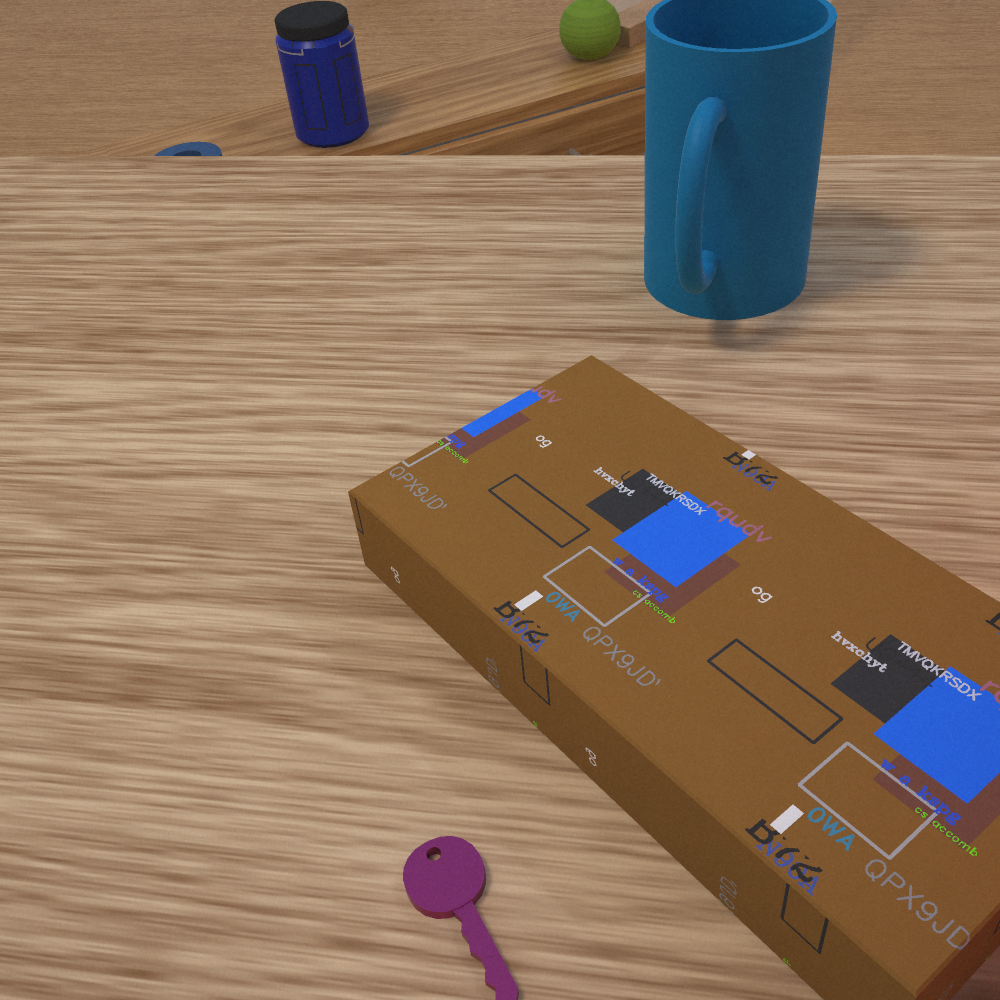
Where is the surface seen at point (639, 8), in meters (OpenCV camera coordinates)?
(0.163, -0.576, 1.310)

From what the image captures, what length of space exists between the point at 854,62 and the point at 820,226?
228.4cm

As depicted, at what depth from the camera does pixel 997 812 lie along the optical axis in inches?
10.27

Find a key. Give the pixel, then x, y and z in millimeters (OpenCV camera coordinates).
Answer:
(457,899), at (-11, 104, 290)

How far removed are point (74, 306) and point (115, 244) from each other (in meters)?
0.06

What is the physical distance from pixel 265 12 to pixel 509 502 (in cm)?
315.1

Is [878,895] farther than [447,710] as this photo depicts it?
No

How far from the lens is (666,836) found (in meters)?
0.29

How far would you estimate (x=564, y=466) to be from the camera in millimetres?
364

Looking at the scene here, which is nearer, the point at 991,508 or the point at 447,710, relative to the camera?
the point at 447,710

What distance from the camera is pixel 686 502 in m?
0.35

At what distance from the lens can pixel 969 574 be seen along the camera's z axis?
1.191ft

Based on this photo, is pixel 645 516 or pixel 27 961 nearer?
pixel 27 961

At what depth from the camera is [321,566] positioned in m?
0.39

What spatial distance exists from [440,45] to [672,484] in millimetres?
2733

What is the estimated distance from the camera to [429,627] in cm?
36.5

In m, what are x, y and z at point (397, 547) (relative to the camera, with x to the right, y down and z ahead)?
(-0.032, 0.015, 0.353)

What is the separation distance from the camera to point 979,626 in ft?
0.99
